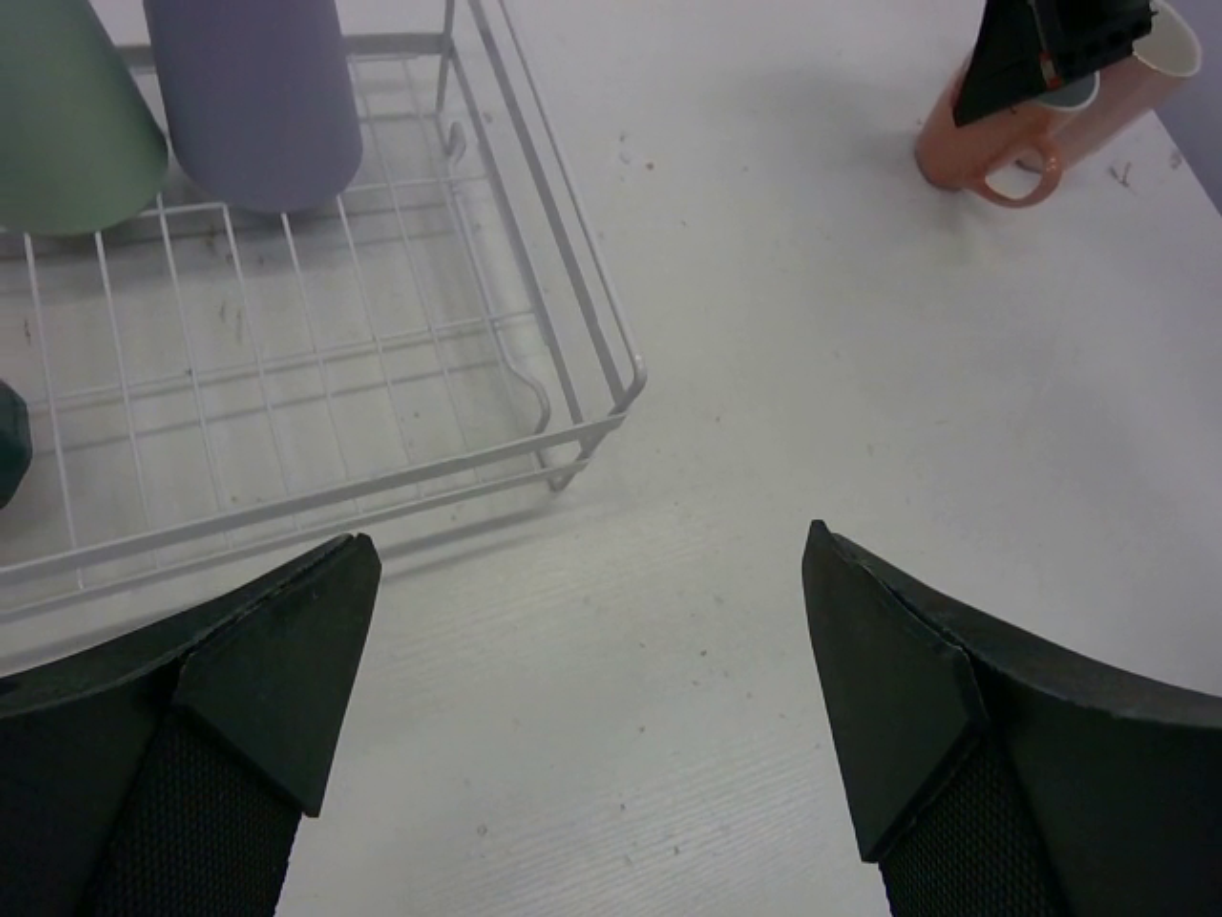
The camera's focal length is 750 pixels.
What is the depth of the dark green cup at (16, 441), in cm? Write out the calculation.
True size ≈ 3.9 cm
Edges: (16, 392), (16, 491)
Size in pixels = 491 - 392 = 99 px
Depth = focal length · true size / size in pixels = 750 · 3.9 / 99 = 29.5 cm
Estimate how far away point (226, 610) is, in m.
0.104
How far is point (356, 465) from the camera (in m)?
0.369
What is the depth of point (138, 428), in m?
0.346
